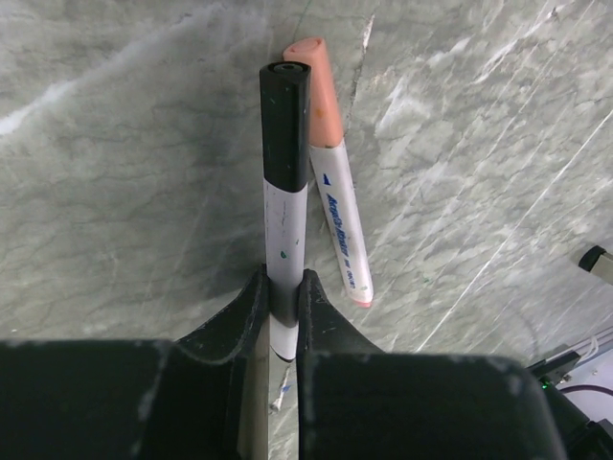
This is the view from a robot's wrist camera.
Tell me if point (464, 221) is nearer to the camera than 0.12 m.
no
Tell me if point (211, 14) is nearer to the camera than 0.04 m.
no
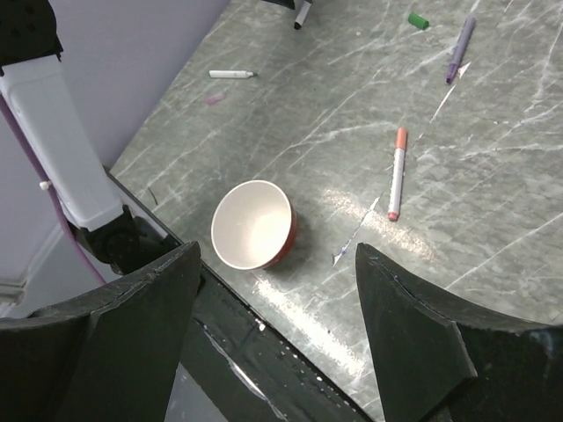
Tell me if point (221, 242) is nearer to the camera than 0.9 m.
yes
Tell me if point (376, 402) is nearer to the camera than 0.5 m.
yes
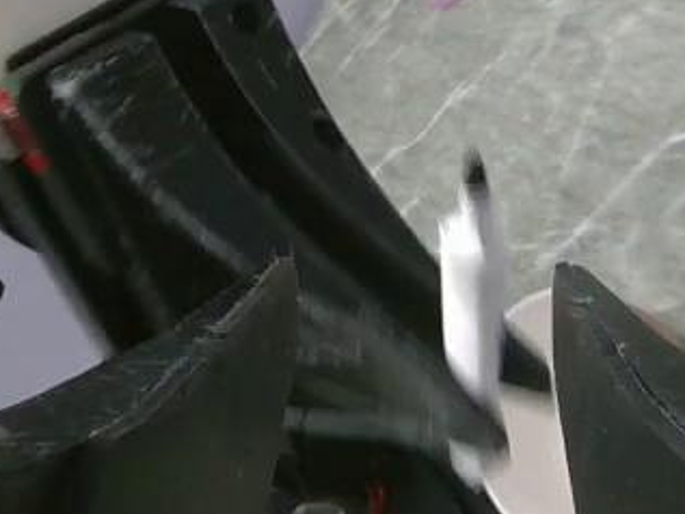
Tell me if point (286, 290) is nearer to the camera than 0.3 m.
yes
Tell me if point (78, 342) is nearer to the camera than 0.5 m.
no
